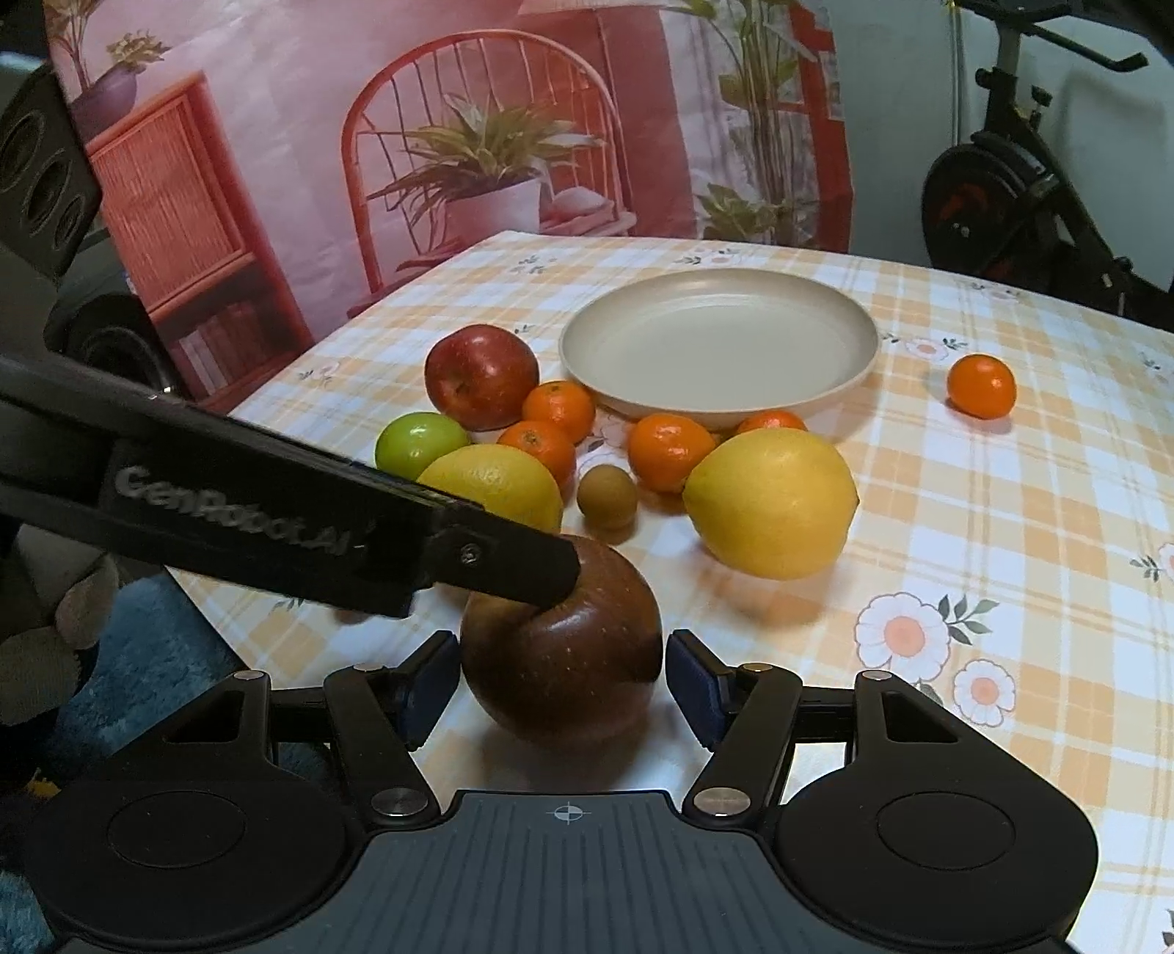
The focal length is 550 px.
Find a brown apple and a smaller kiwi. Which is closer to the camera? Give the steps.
Brown apple: at (569, 674), depth ≈ 12.0 cm
Smaller kiwi: at (605, 494), depth ≈ 23.1 cm
Comparison: 12.0 < 23.1
Closer: brown apple
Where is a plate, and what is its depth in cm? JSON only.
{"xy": [711, 346], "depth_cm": 33.0}
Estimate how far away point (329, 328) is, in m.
0.718
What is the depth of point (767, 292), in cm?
35.3
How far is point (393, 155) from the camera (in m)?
0.602
